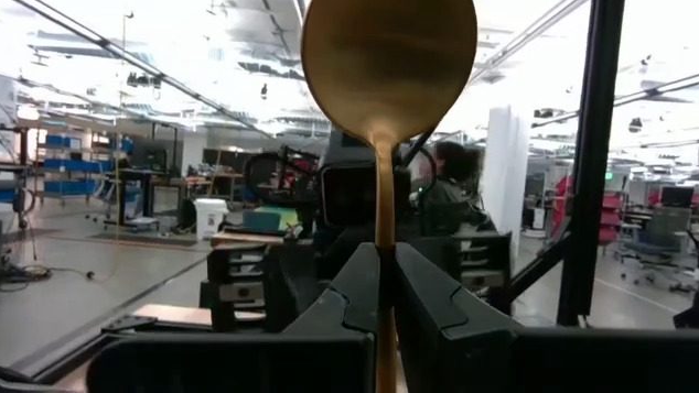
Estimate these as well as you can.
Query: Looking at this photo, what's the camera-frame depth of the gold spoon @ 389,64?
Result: ~0.110 metres
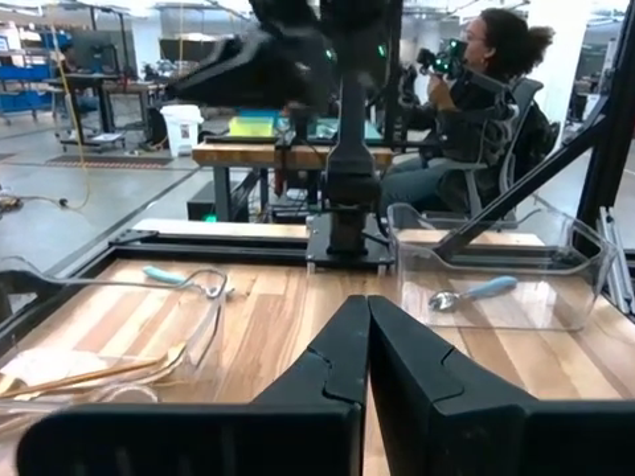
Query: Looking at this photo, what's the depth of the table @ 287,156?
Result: ~1.645 metres
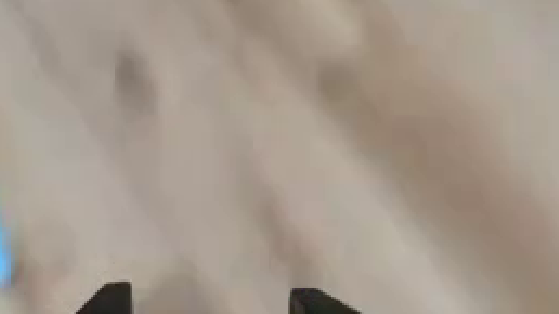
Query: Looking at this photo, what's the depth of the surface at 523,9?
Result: ~0.363 metres
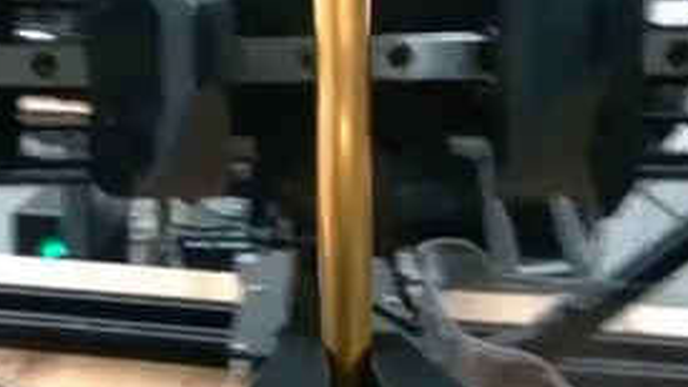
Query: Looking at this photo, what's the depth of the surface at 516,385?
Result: ~0.459 metres
